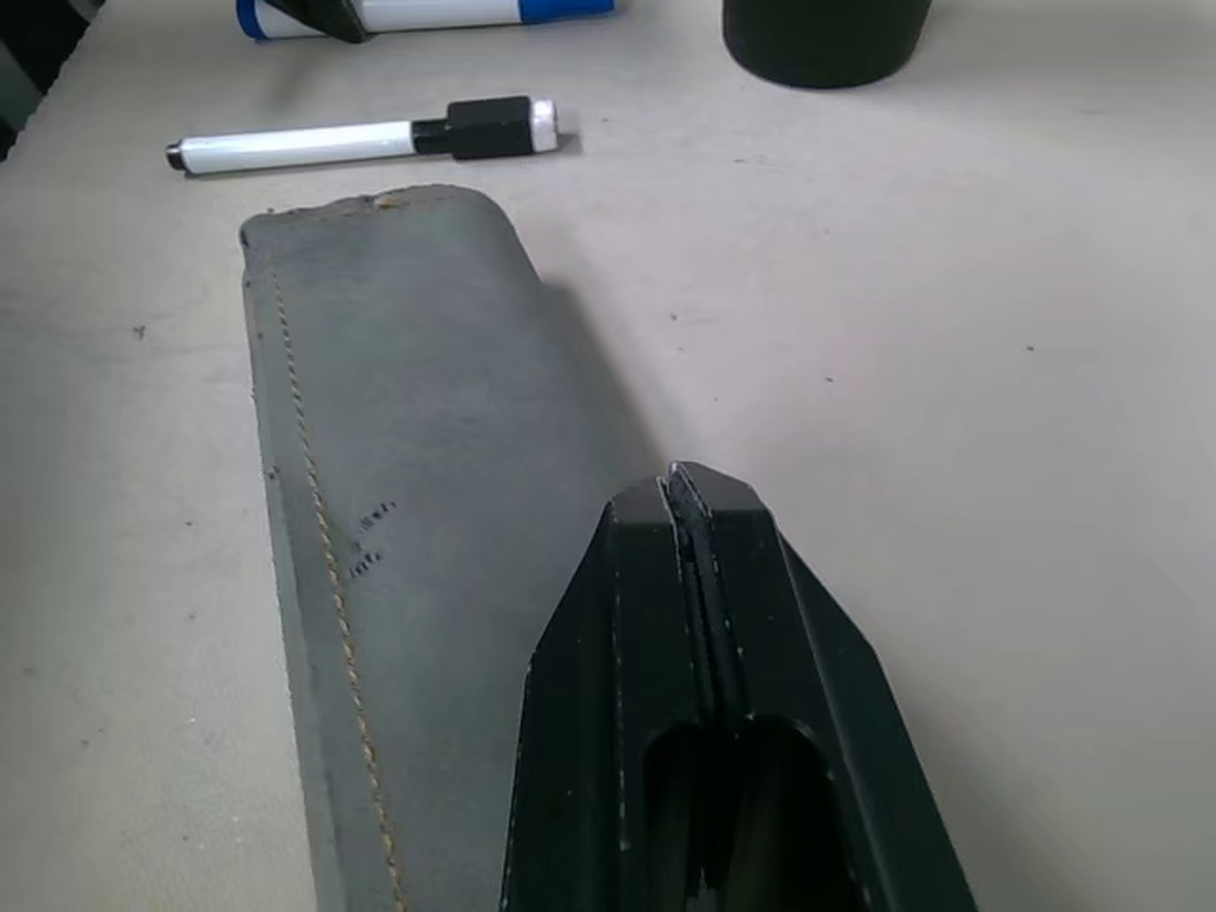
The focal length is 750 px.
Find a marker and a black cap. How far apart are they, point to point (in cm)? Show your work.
Marker: pixel (491, 128), depth ≈ 18.8 cm
Black cap: pixel (795, 42), depth ≈ 19.5 cm
Offset in the image plane ≈ 8.2 cm
Depth offset = 19.5 - 18.8 = 0.7 cm
Straight-line distance = sqrt(offset in the image plane^2 + depth offset^2) = sqrt(8.2^2 + 0.7^2) = 8.2 cm
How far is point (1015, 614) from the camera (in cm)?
11.9
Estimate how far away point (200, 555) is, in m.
0.134
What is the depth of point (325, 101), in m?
0.215
